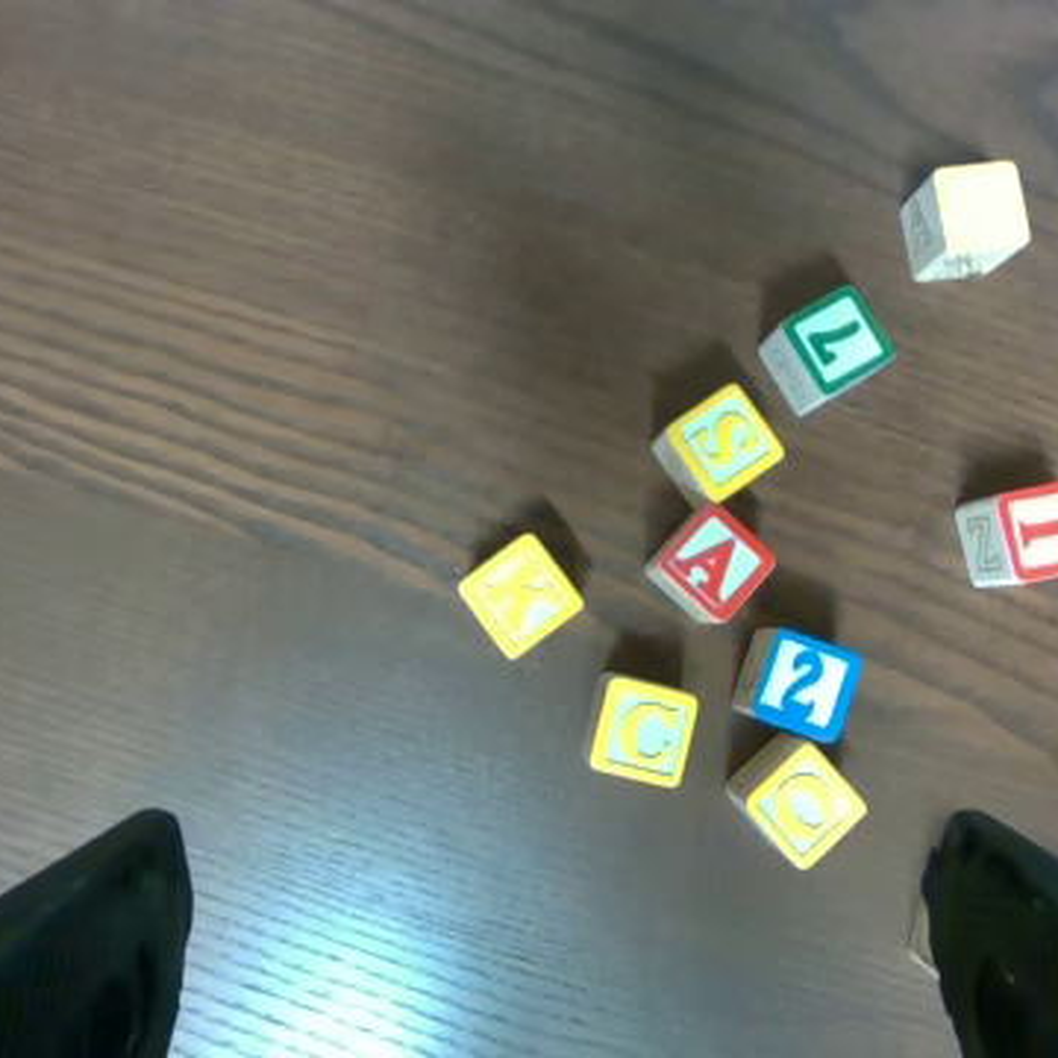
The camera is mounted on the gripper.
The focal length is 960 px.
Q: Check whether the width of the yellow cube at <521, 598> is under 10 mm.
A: no
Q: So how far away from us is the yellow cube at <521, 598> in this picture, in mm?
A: 306 mm
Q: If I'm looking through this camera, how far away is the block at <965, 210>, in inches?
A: 12.9 in
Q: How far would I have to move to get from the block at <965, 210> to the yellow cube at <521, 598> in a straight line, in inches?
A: 8.0 in
